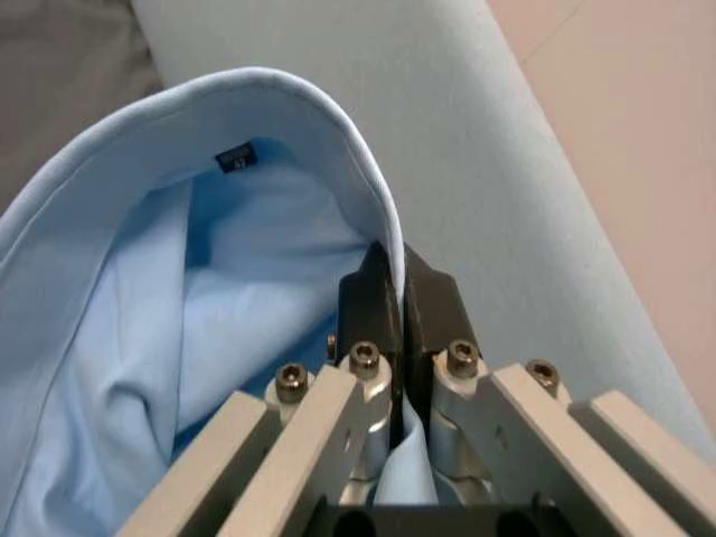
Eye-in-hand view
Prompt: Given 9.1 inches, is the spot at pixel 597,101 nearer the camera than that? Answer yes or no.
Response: No.

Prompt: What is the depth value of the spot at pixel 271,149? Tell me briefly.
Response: 6.0 inches, roughly.

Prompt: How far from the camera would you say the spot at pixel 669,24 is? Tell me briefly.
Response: About 13.8 inches from the camera.

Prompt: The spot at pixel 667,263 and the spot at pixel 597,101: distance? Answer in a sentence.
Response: That's roughly 5.9 inches.

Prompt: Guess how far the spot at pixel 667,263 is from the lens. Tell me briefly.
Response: About 15.0 inches from the camera.

